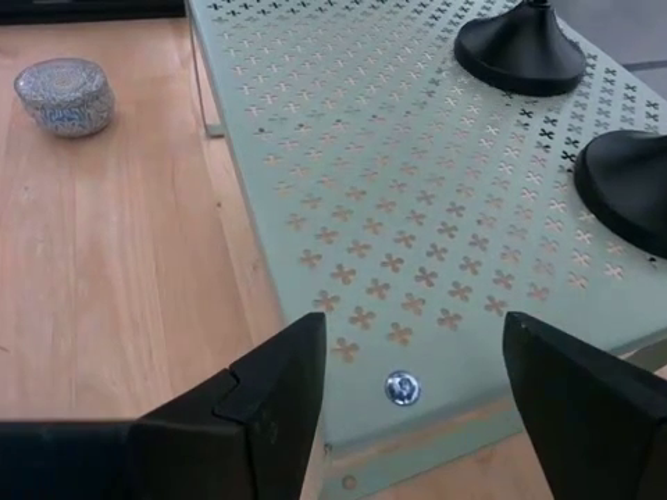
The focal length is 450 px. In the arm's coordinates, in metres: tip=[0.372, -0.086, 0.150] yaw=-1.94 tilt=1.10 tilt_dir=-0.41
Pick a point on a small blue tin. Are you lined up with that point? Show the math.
Small blue tin: pixel (63, 88)
Going straight down, the gripper lands at: (405, 357)
Offset right in the picture ≈ -0.237 m
Offset up in the picture ≈ 0.260 m
Picture right, in the arm's axes = (cos(yaw), sin(yaw)) = (cos(-1.94), sin(-1.94)) = (-0.361, -0.933)
Picture up, in the arm's axes = (-sin(yaw), cos(yaw)) = (0.933, -0.361)
Move = offset right * picture right + offset up * picture up = -0.237 * (-0.361, -0.933) + 0.260 * (0.933, -0.361) = (0.328, 0.127) m
Goal = tip + move = (0.372, -0.086) + (0.328, 0.127) = (0.700, 0.041) m
Distance to move = sqrt(0.328^2 + 0.127^2) = 0.352 m
Lined up (within 0.02 m)? 0.352 >= 0.02, so no
